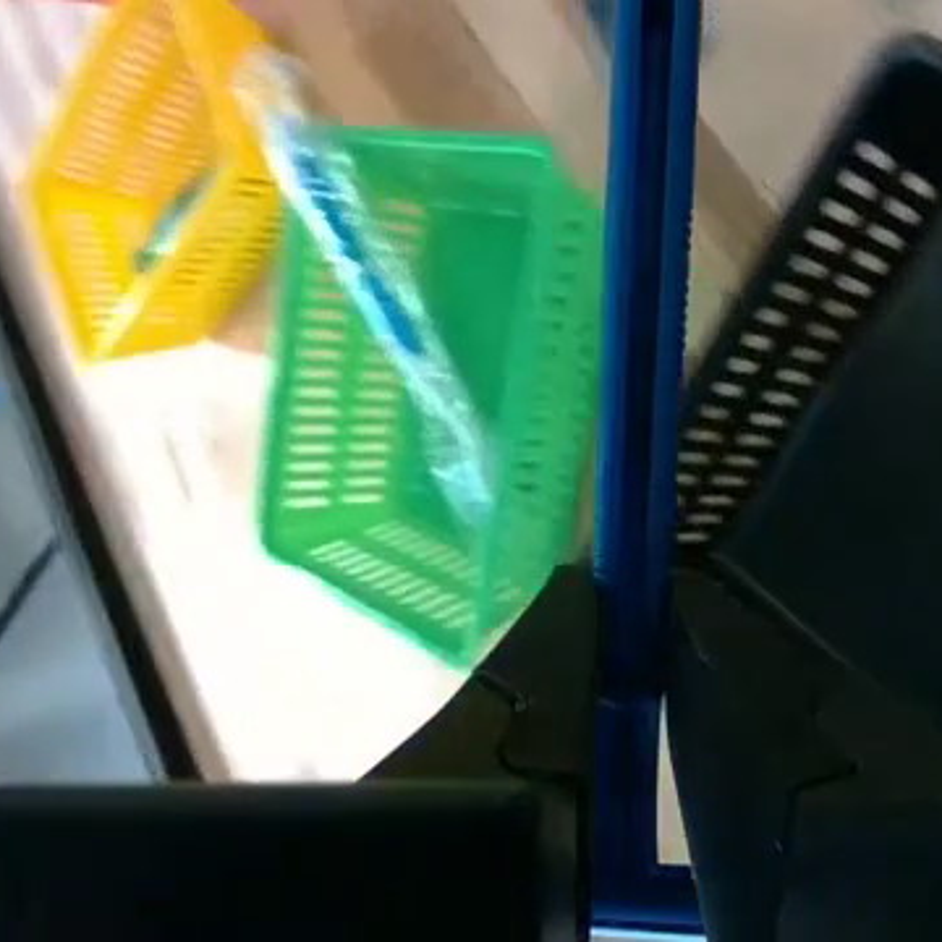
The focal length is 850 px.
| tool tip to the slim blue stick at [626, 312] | 41 mm |
